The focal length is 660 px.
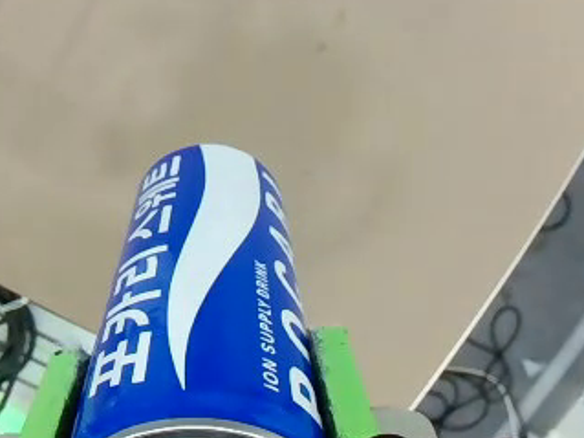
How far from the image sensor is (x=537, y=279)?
61.56 inches

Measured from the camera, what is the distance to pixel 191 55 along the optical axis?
43.2cm

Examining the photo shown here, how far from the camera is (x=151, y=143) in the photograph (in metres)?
0.446

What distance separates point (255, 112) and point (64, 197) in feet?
0.477

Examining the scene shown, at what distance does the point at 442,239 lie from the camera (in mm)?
504

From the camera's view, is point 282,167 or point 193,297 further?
point 282,167

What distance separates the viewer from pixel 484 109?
47.6 cm

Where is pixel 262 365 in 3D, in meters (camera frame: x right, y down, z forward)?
(-0.005, 0.026, 0.116)

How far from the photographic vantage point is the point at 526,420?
1.670 metres

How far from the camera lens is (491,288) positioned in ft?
1.721

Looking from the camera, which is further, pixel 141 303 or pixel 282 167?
pixel 282 167

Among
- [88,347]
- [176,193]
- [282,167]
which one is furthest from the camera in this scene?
[88,347]

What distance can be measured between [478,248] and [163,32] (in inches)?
11.30

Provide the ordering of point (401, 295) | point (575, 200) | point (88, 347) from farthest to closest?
point (575, 200) → point (88, 347) → point (401, 295)

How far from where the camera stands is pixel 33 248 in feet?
1.493

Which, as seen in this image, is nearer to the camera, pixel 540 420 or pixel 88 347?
pixel 88 347

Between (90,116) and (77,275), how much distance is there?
0.117 metres

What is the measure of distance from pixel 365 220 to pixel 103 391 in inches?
15.27

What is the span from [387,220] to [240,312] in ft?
1.231

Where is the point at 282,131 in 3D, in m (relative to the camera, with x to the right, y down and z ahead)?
(-0.006, -0.060, 0.458)

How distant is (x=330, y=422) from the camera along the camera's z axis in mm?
116

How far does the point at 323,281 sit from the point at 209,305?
0.377 m

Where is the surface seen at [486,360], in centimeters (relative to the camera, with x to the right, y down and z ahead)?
(48.7, 35.3, 160.2)
